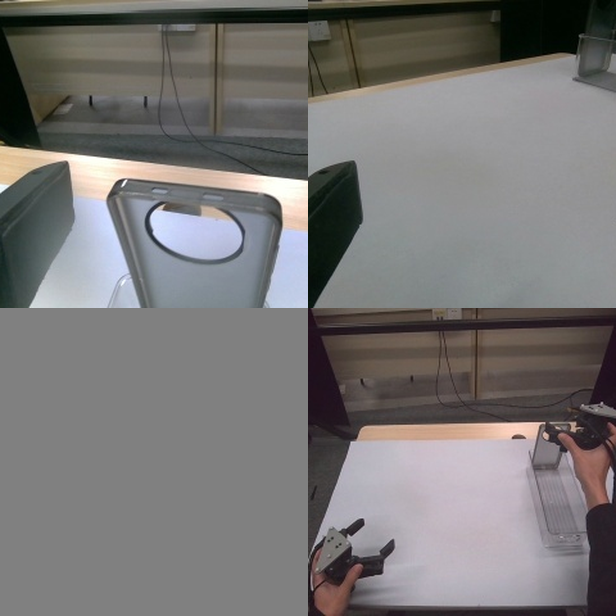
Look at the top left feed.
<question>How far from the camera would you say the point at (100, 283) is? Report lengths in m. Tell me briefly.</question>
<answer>It's roughly 0.27 m from the lens.</answer>
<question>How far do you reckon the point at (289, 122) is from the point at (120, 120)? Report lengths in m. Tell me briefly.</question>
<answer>Somewhere around 1.09 m.</answer>
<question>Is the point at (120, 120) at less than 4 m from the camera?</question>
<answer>Yes.</answer>
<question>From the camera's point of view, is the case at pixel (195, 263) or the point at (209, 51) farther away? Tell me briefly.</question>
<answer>It would be the point at (209, 51).</answer>
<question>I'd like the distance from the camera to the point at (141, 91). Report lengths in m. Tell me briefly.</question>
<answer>Its depth is about 1.51 m.</answer>
